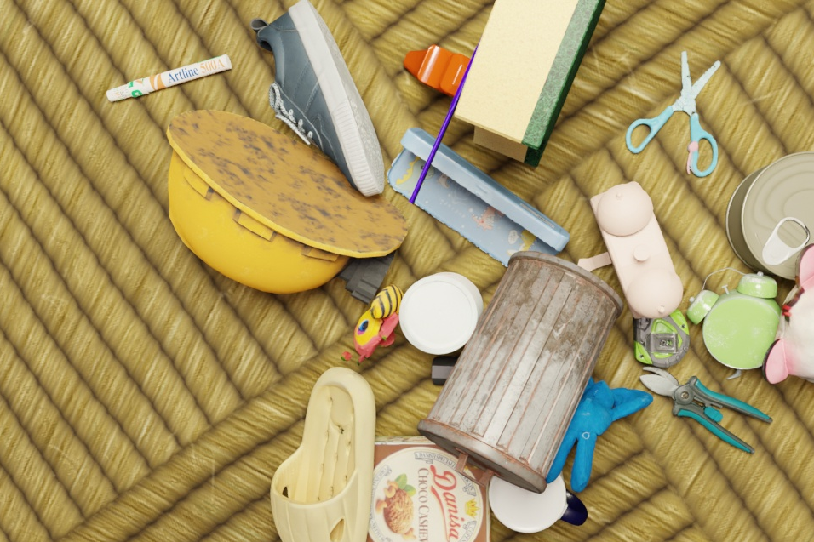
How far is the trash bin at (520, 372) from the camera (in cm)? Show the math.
Endpoints: (575, 263), (478, 462)
True span ≈ 21.0 cm
Span in the image = sqrt((575 - 478)^2 + (462 - 263)^2) = 221 px
Focal length ≈ 780 px
Depth = focal length * true span / span in the image = 780 * 21.0 / 221 = 74.1 cm
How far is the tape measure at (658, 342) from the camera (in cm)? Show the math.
Endpoints: (663, 316), (662, 368)
True span ≈ 5.6 cm
Span in the image = sqrt((663 - 662)^2 + (368 - 316)^2) = 52 px
Depth = focal length * true span / span in the image = 780 * 5.6 / 52 = 84.0 cm
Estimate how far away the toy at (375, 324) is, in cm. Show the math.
Endpoints: (385, 287), (368, 358)
True span ≈ 8.0 cm
Span in the image = sqrt((385 - 368)^2 + (358 - 287)^2) = 73 px
Depth = focal length * true span / span in the image = 780 * 8.0 / 73 = 85.5 cm
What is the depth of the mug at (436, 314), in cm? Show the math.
Endpoints: (398, 311), (482, 311)
True span ≈ 8.9 cm
Span in the image = 482 - 398 = 84 px
Depth = focal length * true span / span in the image = 780 * 8.9 / 84 = 82.6 cm
